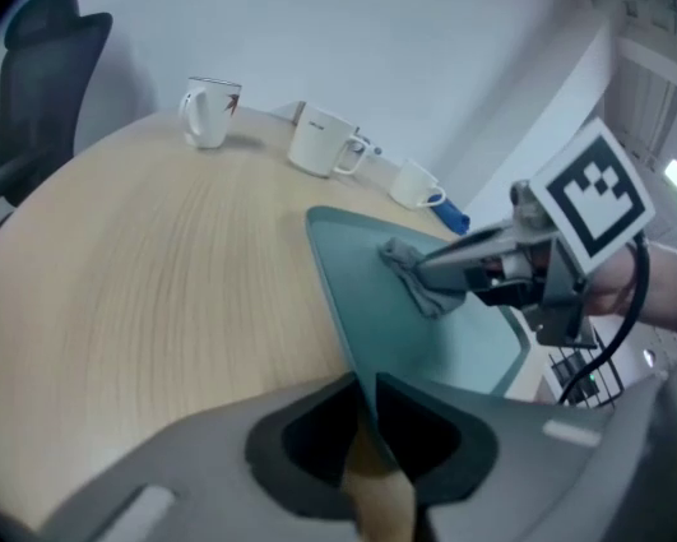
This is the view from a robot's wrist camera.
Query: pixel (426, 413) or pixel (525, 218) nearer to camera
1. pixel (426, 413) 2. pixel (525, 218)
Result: 1
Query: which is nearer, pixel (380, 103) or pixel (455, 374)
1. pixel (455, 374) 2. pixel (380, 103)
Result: 1
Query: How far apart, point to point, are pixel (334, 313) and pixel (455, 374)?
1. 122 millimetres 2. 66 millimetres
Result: 1
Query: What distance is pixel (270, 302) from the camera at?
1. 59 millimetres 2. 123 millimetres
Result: 2
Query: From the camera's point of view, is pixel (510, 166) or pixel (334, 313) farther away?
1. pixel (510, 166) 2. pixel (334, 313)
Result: 1
